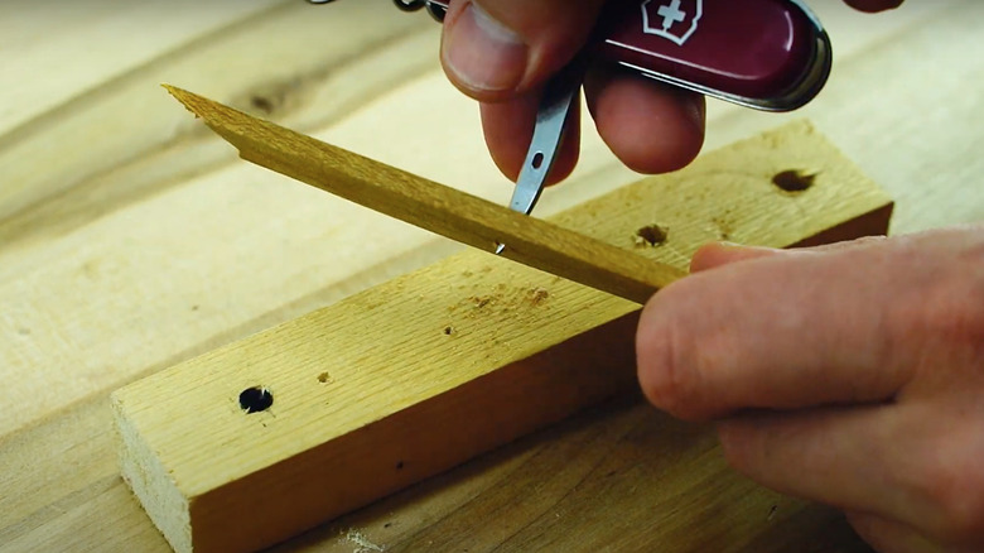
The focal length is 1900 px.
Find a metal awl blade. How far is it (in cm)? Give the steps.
Position in the image: (546, 136)
Opposite edges: (520, 211), (575, 59)
Span in the image = sqrt((575 - 520)^2 + (211 - 59)^2) = 162 px
Actual span: about 2.7 cm
Depth = focal length * actual span / span in the image = 1900 * 2.7 / 162 = 31.7 cm
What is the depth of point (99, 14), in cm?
41.6
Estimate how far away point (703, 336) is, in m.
0.265
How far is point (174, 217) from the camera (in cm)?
35.9
